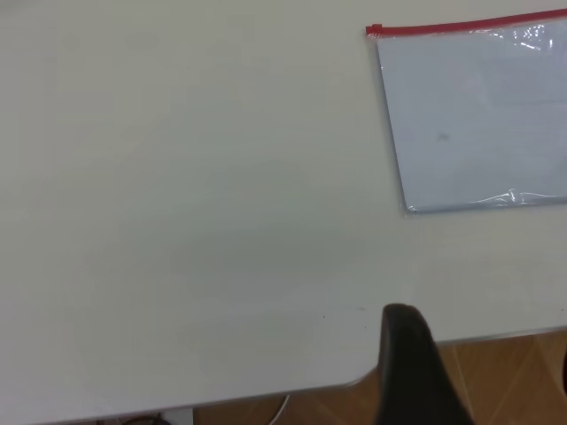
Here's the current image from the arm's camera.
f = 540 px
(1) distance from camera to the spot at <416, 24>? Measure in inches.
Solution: 24.0 inches.
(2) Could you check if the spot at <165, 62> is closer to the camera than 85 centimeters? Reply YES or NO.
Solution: YES.
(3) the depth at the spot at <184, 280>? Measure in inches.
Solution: 19.1 inches.
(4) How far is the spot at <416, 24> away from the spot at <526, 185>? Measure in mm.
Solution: 221 millimeters.
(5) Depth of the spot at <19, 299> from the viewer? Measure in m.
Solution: 0.477 meters.
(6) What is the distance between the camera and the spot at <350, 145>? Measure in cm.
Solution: 54.6 centimeters.
